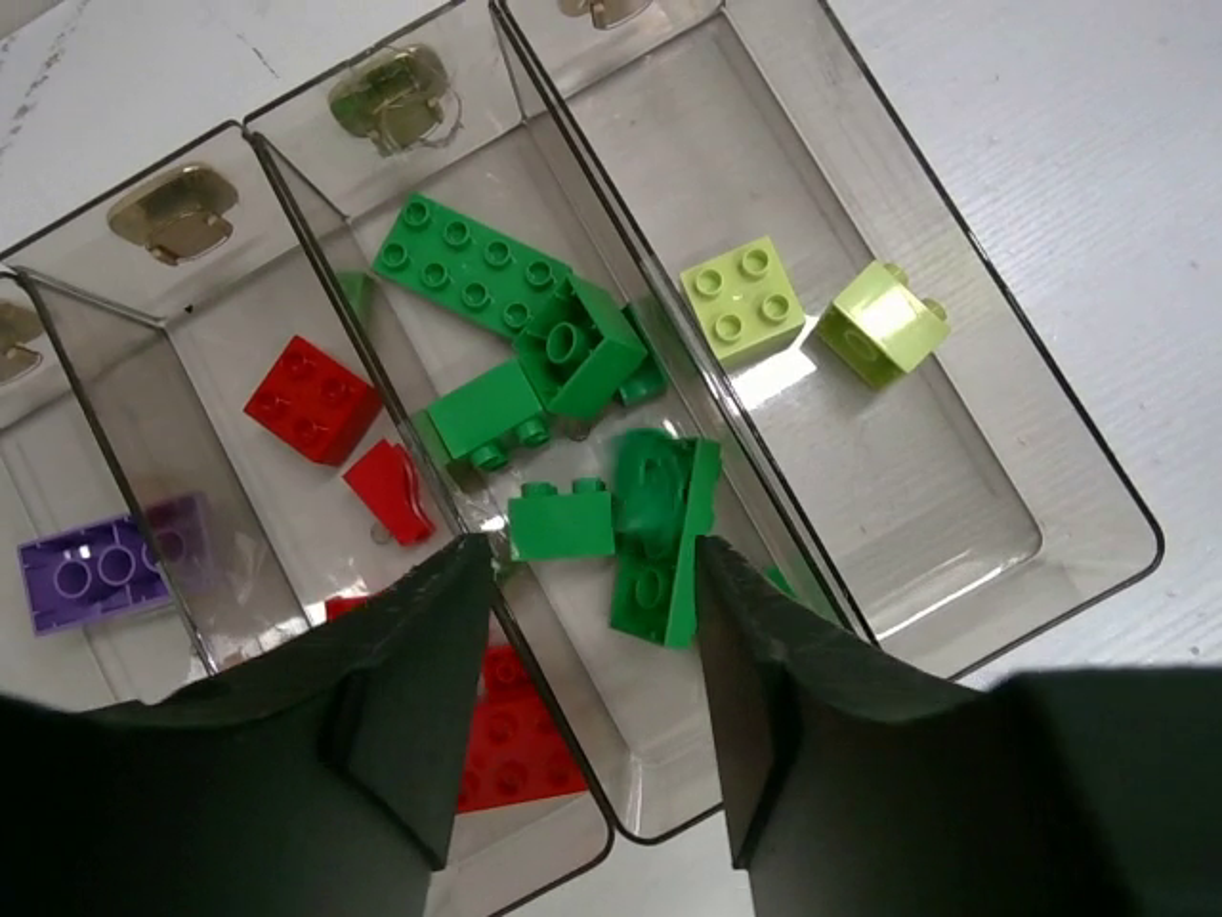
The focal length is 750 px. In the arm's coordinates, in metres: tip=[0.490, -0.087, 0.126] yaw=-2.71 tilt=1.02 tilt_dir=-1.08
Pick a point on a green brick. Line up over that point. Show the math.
Green brick: pixel (489, 415)
Where the gripper would land: (624, 556)
Gap right in the image: about -0.039 m
Gap up in the image: about 0.042 m
Image right, in the arm's axes = (cos(yaw), sin(yaw)) = (cos(-2.71), sin(-2.71)) = (-0.908, -0.418)
Image up, in the arm's axes = (-sin(yaw), cos(yaw)) = (0.418, -0.908)
Move = gap right * image right + gap up * image up = -0.039 * (-0.908, -0.418) + 0.042 * (0.418, -0.908) = (0.053, -0.022) m
Target = tip + move = (0.490, -0.087) + (0.053, -0.022) = (0.543, -0.109) m
Length of the move = sqrt(0.053^2 + (-0.022)^2) = 0.057 m
Already lined up (within 0.02 m)? 0.057 >= 0.02, so no
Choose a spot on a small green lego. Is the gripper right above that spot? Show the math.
Small green lego: pixel (451, 258)
Where the gripper would land: (624, 556)
Gap right in the image: about -0.057 m
Gap up in the image: about 0.100 m
Image right, in the arm's axes = (cos(yaw), sin(yaw)) = (cos(-2.71), sin(-2.71)) = (-0.908, -0.418)
Image up, in the arm's axes = (-sin(yaw), cos(yaw)) = (0.418, -0.908)
Move = gap right * image right + gap up * image up = -0.057 * (-0.908, -0.418) + 0.100 * (0.418, -0.908) = (0.094, -0.067) m
Target = tip + move = (0.490, -0.087) + (0.094, -0.067) = (0.584, -0.154) m
Length of the move = sqrt(0.094^2 + (-0.067)^2) = 0.115 m
Lined up (within 0.02 m)? 0.115 >= 0.02, so no
